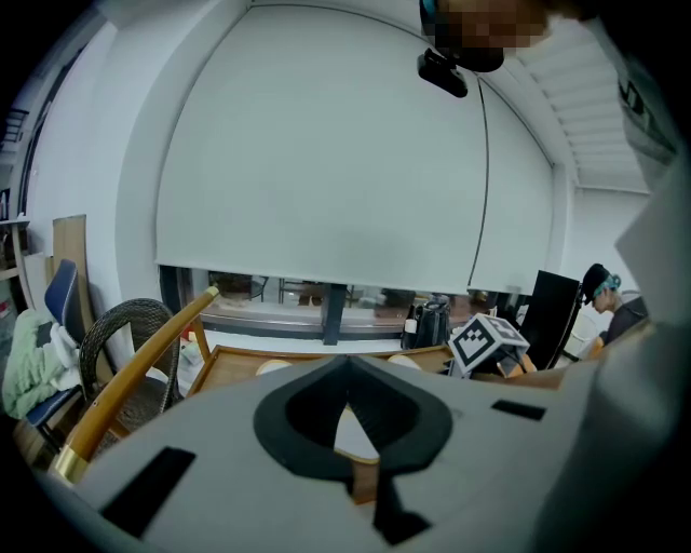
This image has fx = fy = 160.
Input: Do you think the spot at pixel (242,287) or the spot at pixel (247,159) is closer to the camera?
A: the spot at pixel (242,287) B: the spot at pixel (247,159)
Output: B
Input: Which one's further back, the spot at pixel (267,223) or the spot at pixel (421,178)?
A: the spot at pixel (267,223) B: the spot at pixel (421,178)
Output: B
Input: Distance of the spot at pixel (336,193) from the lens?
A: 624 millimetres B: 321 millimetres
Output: A
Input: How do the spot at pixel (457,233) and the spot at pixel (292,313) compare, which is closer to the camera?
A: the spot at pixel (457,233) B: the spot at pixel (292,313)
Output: A
